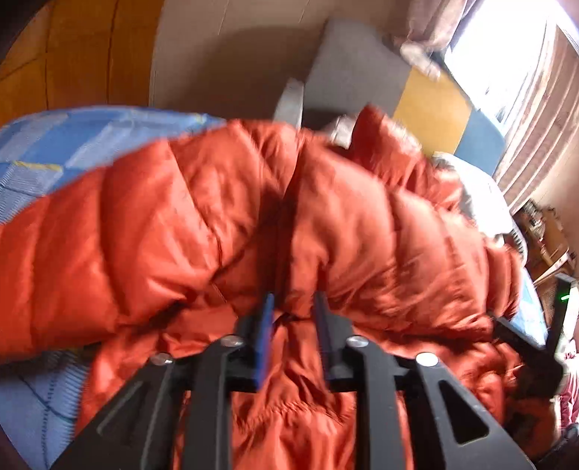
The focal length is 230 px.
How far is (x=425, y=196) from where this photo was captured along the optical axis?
24.9cm

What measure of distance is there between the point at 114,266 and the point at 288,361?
0.328 ft

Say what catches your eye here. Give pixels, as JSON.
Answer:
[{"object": "blue checked sheet", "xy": [50, 150]}]

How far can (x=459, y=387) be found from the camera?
44 mm

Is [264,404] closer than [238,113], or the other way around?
[264,404]

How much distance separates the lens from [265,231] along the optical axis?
152 millimetres

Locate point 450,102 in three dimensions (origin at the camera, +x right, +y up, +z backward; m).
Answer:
(0.701, 0.588, -0.699)

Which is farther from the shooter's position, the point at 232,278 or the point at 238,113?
the point at 238,113

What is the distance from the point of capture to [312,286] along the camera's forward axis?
0.398 ft

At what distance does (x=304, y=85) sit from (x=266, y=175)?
0.753 meters

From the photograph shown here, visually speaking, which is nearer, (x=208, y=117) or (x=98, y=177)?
(x=98, y=177)

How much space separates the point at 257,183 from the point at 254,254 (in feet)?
0.190

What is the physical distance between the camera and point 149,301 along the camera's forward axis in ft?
0.300

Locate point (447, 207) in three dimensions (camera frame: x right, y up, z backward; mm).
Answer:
(216, 39, -260)

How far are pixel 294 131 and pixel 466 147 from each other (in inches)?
41.86

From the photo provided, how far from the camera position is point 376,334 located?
131 mm

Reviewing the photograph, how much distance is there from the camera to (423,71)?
0.644m

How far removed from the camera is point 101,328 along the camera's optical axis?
76mm
